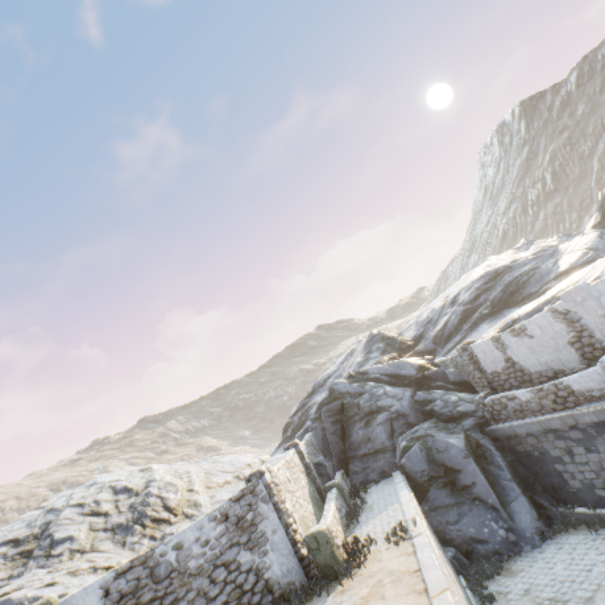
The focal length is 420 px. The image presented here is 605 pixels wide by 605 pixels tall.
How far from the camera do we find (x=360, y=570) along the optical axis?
11719mm

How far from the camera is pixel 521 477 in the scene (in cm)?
1745

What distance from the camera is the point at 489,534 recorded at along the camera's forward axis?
54.3 ft

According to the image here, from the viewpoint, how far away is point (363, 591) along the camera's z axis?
10490mm

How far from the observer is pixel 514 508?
16586mm

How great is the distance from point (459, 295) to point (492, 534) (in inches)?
708

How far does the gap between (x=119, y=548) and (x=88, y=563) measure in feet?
5.62

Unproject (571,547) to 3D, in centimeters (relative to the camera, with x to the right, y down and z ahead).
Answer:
(818, 747, 1479)

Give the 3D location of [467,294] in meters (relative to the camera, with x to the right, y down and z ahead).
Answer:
(11.10, -0.69, 30.26)

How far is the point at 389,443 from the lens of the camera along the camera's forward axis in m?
19.9

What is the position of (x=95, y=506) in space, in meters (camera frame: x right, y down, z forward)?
(-9.35, 9.06, 19.07)

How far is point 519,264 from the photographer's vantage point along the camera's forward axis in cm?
3039

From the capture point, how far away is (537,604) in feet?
43.1

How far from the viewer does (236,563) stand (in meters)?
11.7

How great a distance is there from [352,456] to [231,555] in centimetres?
1115

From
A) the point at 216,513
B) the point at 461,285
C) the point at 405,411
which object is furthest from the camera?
the point at 461,285

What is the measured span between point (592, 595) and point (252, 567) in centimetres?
873

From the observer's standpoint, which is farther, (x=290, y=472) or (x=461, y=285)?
(x=461, y=285)

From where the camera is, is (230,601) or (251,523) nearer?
(230,601)

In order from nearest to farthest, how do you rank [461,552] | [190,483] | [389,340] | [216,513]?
[216,513], [461,552], [190,483], [389,340]

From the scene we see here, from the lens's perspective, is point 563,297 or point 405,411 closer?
point 563,297

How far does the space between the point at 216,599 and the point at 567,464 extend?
12.1m

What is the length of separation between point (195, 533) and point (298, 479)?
5746 mm
